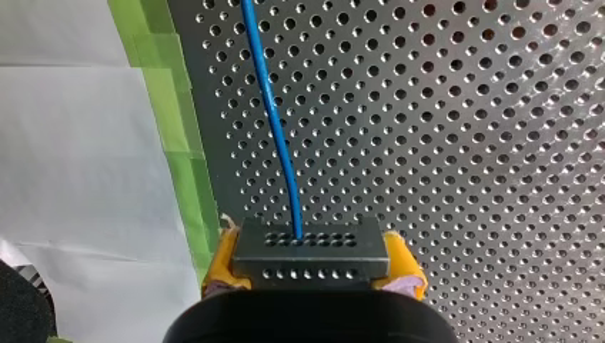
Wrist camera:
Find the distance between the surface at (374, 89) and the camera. 340 mm
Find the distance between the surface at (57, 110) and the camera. 417 mm
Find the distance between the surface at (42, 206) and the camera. 514 mm
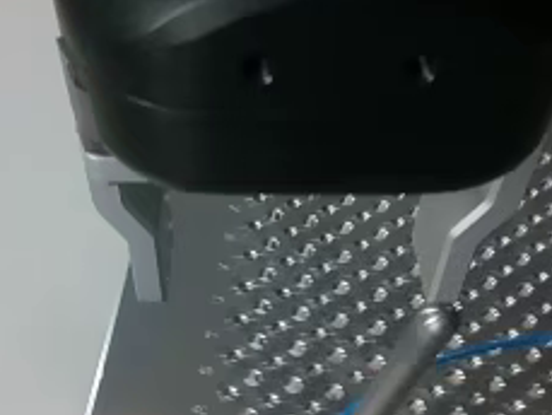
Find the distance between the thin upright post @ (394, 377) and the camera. 228 mm
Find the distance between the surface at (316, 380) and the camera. 356 mm
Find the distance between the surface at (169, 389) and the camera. 341 mm
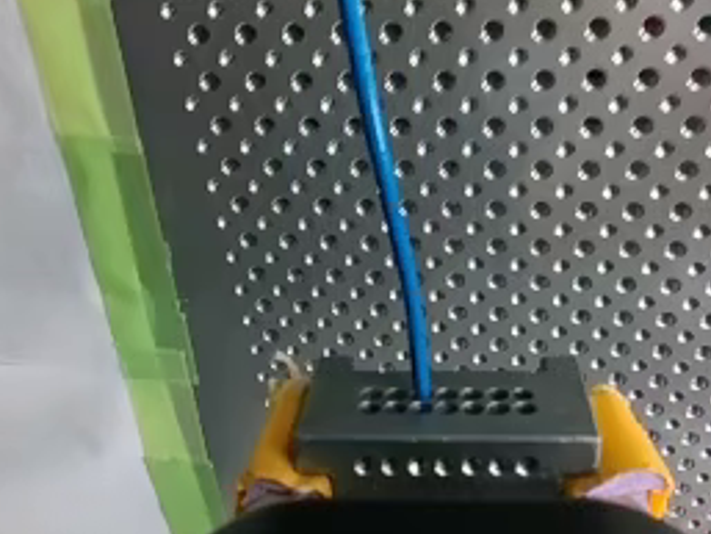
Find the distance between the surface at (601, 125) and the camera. 339 mm
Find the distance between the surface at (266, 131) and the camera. 376 mm
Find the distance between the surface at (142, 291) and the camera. 447 mm
